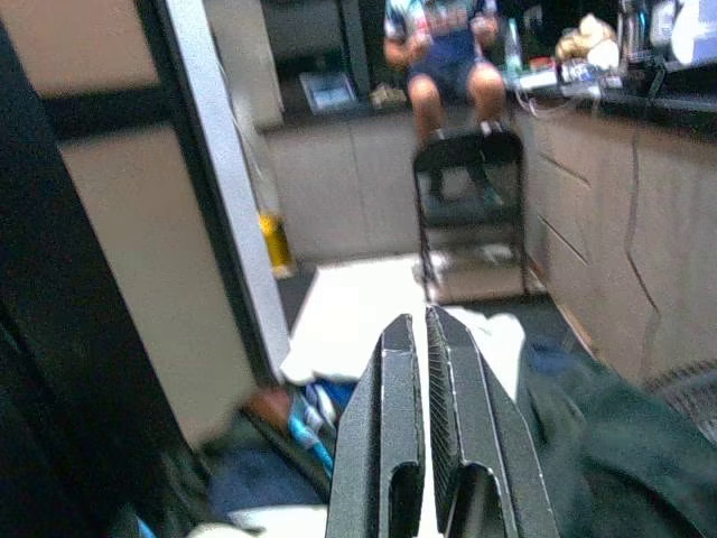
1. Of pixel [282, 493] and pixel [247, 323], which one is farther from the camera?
Pixel [247, 323]
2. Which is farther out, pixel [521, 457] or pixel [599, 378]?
Pixel [599, 378]
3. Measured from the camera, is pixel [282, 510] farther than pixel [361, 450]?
Yep
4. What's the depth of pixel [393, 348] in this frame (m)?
0.090 metres
